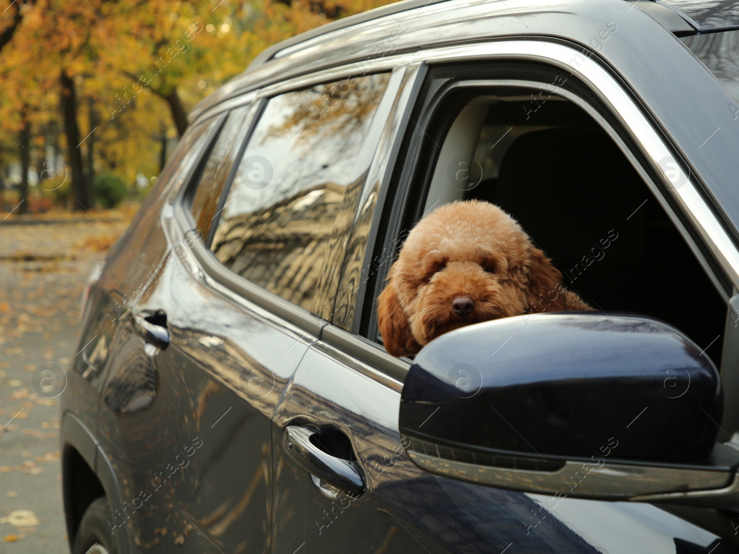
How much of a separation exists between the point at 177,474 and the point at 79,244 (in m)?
20.8

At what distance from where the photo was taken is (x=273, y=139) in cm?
244

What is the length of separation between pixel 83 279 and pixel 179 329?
550 inches

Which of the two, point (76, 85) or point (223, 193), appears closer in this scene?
point (223, 193)

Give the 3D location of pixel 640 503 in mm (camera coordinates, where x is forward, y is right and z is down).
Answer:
(1066, 398, 333)

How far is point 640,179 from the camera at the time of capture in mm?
2156

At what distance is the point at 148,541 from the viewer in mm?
2182

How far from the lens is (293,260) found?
6.93ft

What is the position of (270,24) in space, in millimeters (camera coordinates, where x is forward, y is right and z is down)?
(15086, -2079, -5299)

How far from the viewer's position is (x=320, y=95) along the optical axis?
7.33 feet

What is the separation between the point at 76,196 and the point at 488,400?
29349 millimetres

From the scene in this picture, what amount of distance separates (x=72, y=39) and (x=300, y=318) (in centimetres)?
1252

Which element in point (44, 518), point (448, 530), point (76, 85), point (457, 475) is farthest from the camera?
point (76, 85)

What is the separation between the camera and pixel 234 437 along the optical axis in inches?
72.6

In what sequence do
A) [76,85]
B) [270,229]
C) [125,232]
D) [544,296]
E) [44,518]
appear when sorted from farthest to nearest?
[76,85] → [44,518] → [125,232] → [270,229] → [544,296]

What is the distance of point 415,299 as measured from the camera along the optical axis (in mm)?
1691

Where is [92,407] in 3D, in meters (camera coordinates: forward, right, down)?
(2.69, -1.04, 0.49)

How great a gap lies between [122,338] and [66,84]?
24.7m

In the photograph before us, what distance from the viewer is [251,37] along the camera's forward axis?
15.3m

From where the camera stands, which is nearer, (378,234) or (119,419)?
(378,234)

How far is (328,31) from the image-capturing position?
8.29 ft

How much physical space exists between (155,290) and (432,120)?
51.8 inches

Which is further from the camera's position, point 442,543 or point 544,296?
point 544,296
